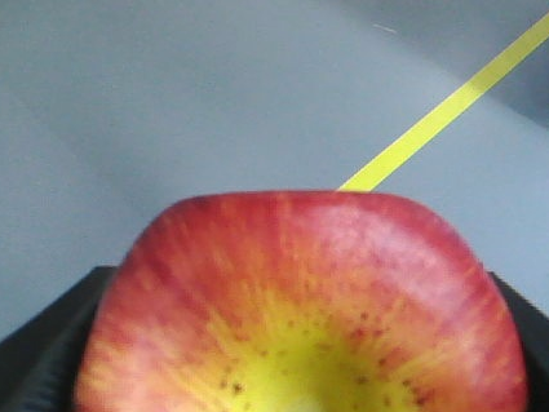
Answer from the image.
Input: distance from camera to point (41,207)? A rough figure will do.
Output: Approx. 139 centimetres
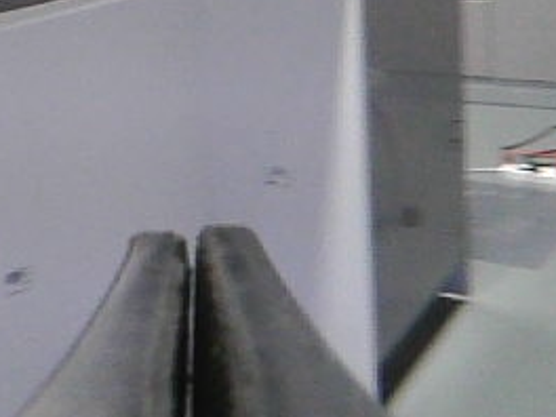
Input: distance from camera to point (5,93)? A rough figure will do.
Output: Approx. 97 centimetres
